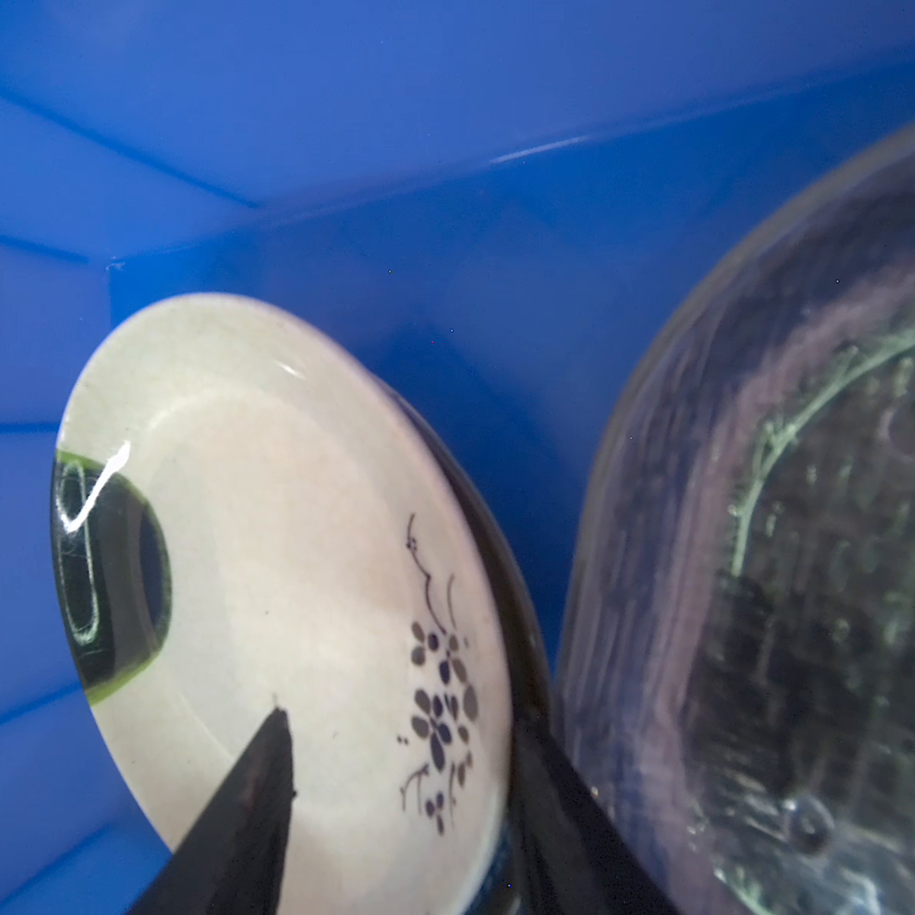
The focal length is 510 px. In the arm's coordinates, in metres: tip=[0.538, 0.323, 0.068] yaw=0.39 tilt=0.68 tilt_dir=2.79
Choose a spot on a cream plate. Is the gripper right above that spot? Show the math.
Cream plate: at (268, 566)
Going straight down, the gripper lands at: (436, 702)
Error right in the picture ≈ -0.052 m
Error up in the picture ≈ 0.020 m
Picture right, in the arm's axes = (cos(yaw), sin(yaw)) = (cos(0.39), sin(0.39)) = (0.925, 0.380)
Picture up, in the arm's axes = (-sin(yaw), cos(yaw)) = (-0.380, 0.925)
Move = error right × picture right + error up × picture up = -0.052 × (0.925, 0.380) + 0.020 × (-0.380, 0.925) = (-0.056, -0.001) m
Target = tip + move = (0.538, 0.323) + (-0.056, -0.001) = (0.482, 0.322) m
Distance to move = √((-0.056)² + (-0.001)²) = 0.056 m
Lined up (within 0.02 m)? 0.056 ≥ 0.02, so no
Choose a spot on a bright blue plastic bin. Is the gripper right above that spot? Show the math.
Bright blue plastic bin: at (477, 179)
Going straight down, the gripper lands at: (436, 702)
Error right in the picture ≈ 0.001 m
Error up in the picture ≈ 0.110 m
Picture right, in the arm's axes = (cos(yaw), sin(yaw)) = (cos(0.39), sin(0.39)) = (0.925, 0.380)
Picture up, in the arm's axes = (-sin(yaw), cos(yaw)) = (-0.380, 0.925)
Move = error right × picture right + error up × picture up = 0.001 × (0.925, 0.380) + 0.110 × (-0.380, 0.925) = (-0.041, 0.102) m
Target = tip + move = (0.538, 0.323) + (-0.041, 0.102) = (0.497, 0.425) m
Distance to move = √((-0.041)² + 0.102²) = 0.110 m
Lined up (within 0.02 m)? 0.110 ≥ 0.02, so no
